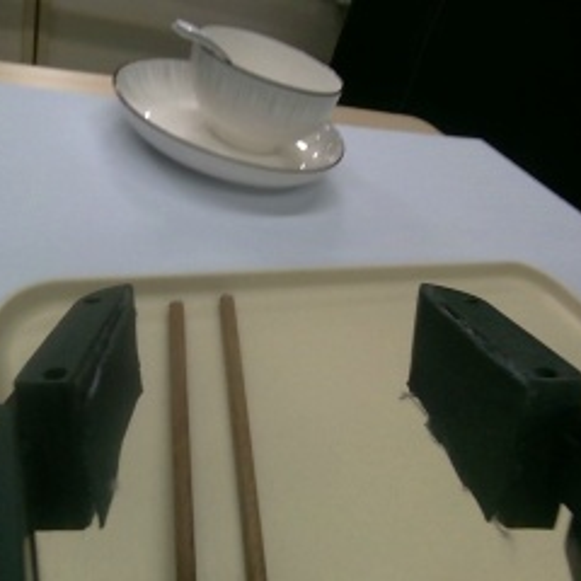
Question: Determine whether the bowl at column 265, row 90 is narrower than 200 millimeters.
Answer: yes

